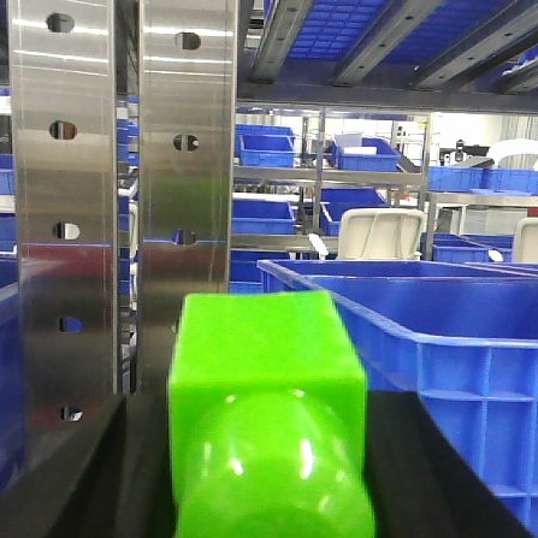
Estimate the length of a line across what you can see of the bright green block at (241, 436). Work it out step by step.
True span ≈ 3.0 cm
Endpoints: (170, 439), (364, 432)
Span in the image = √((364 − 170)² + (439 − 432)²) = 194 px
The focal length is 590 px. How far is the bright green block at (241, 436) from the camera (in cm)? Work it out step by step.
Depth = focal length × true span / span in the image = 590 × 3.0 / 194 = 9.1 cm
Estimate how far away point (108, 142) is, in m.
0.263
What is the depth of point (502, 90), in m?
1.007
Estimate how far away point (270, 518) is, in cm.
7.9
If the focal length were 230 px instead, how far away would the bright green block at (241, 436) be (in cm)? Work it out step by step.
Depth = focal length × true span / span in the image = 230 × 3.0 / 194 = 3.6 cm
